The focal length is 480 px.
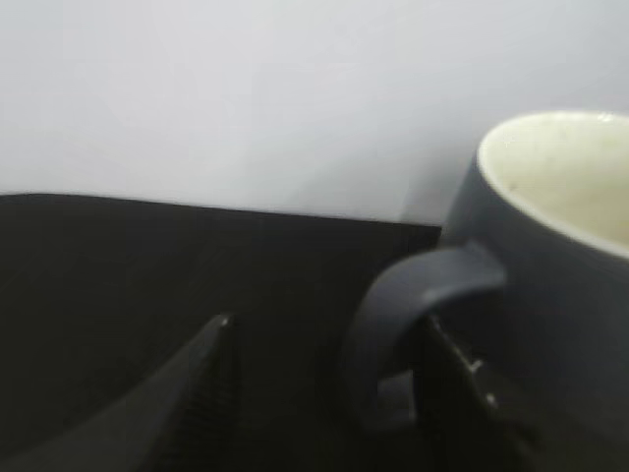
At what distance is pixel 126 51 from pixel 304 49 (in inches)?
3.04

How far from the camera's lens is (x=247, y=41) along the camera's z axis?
0.202 metres

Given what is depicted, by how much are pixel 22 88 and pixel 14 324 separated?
4.38 inches

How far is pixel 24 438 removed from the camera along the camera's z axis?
14.5 centimetres

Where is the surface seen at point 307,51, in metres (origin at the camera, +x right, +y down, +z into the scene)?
(-0.003, -0.070, 0.203)

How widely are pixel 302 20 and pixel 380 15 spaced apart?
0.103 ft

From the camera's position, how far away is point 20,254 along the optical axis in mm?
214

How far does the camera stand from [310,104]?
21.8 centimetres

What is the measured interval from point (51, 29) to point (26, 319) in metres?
0.122

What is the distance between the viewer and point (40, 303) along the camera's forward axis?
0.191m

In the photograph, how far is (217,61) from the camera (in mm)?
208

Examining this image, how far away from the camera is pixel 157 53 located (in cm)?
20.9

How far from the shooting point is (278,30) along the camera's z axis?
0.650 feet

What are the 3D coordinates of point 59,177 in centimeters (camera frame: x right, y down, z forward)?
(-13.2, -2.2, 25.1)

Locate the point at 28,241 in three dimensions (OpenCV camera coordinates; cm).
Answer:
(-13.0, 1.0, 22.2)

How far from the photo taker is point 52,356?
6.71 inches

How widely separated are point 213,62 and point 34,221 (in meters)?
0.117

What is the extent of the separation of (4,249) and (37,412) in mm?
93
